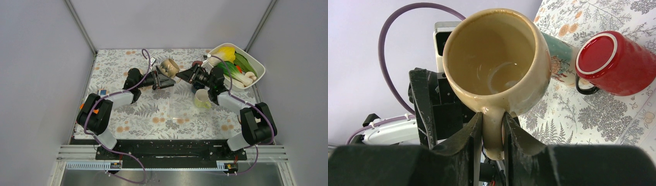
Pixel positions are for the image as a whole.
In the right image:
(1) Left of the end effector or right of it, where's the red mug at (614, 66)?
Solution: right
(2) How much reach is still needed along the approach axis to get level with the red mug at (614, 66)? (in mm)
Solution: 101 mm
